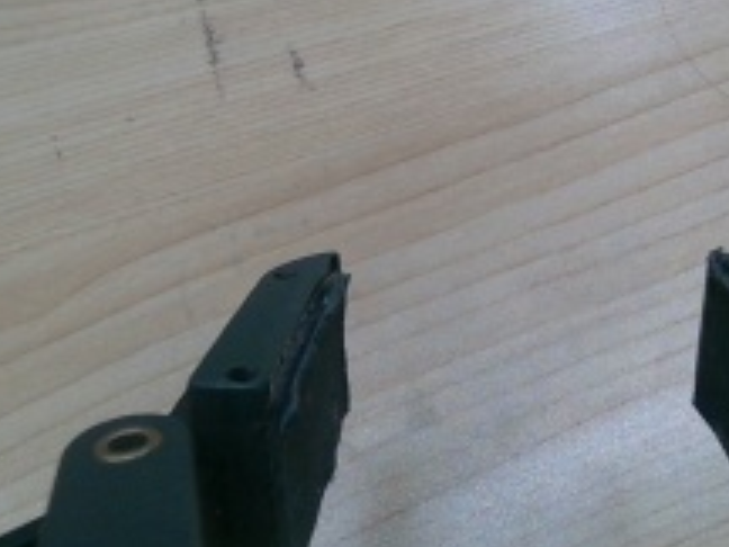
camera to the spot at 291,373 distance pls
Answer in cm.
8.0 centimetres
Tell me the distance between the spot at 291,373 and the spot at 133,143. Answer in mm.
129 millimetres
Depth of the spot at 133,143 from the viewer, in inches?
7.5 inches
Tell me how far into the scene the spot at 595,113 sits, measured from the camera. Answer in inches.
6.9 inches
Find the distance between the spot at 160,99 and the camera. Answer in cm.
19.6 centimetres
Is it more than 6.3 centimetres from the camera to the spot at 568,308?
Yep
